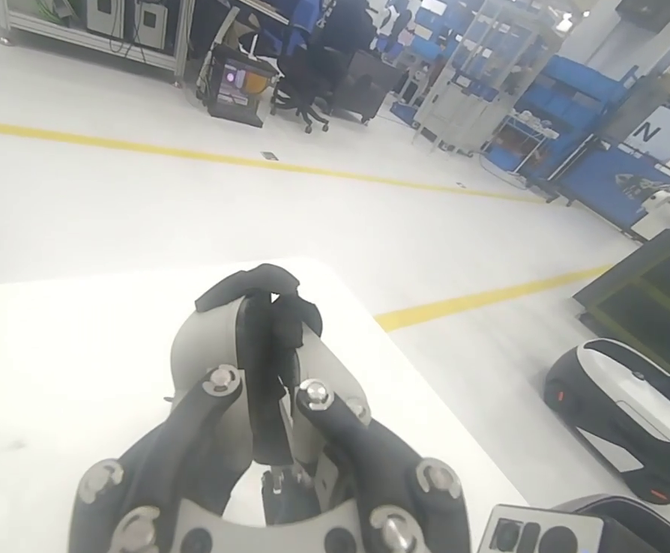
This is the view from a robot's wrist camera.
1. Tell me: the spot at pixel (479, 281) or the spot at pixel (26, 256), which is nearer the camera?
the spot at pixel (26, 256)
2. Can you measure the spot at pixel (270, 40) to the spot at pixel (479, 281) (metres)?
2.97 metres
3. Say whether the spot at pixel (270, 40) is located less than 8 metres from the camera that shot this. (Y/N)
Y
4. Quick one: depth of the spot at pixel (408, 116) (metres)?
6.30 metres
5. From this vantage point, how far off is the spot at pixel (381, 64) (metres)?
4.30 metres
